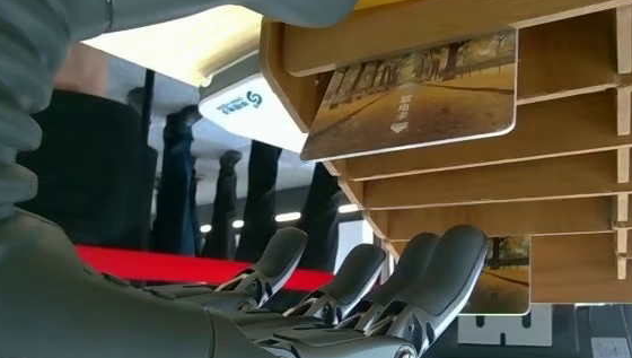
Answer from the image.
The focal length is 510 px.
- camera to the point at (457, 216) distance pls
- 26.2 cm
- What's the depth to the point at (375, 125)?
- 14.7 cm
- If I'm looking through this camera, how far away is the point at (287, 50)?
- 18.8 cm
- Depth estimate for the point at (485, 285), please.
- 23.5 cm
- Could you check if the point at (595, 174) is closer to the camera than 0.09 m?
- No
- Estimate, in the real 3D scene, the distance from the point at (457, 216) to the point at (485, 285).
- 4.2 cm
